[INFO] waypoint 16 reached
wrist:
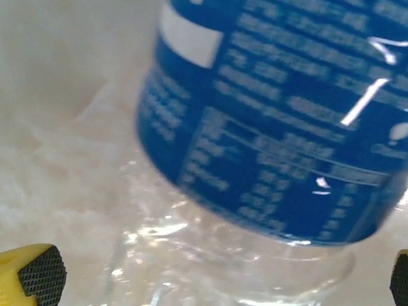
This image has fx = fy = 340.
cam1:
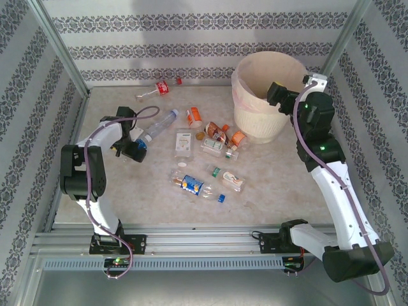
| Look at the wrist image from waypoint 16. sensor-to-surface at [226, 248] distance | 5.6 in. |
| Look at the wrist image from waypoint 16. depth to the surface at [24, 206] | 6.3 in. |
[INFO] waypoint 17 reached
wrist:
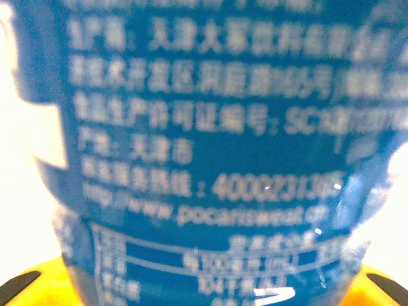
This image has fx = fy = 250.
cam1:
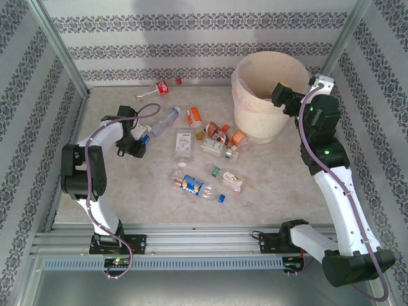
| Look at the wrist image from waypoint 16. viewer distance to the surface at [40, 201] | 6.2 in. |
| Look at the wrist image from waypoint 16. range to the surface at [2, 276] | 2.9 in. |
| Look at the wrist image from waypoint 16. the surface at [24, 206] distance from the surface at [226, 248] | 3.8 in. |
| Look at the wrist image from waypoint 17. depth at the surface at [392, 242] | 5.1 in. |
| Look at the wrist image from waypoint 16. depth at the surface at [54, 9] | 4.7 in. |
